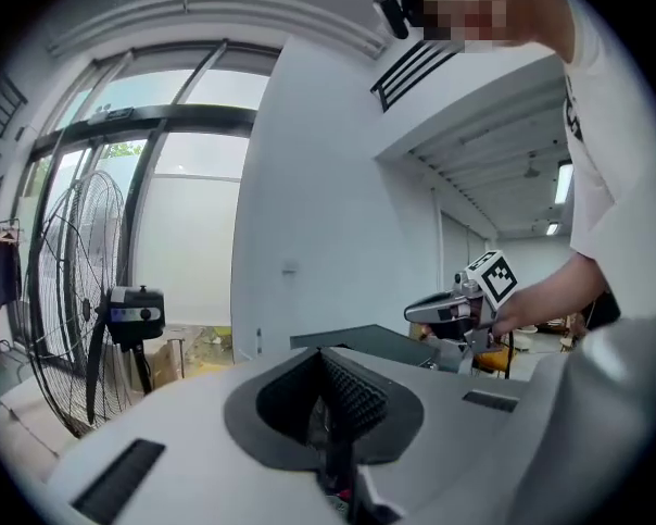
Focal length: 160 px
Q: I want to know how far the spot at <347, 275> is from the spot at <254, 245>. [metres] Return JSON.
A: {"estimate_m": 0.70}
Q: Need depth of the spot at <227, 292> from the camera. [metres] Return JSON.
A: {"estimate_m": 1.10}
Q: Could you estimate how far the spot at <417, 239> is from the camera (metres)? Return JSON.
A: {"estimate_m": 1.69}
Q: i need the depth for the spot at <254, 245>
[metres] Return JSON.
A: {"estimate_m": 0.96}
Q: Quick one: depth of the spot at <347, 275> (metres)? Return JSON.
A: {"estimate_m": 1.25}
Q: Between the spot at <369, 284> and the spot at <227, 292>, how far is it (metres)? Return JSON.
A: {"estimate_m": 1.13}
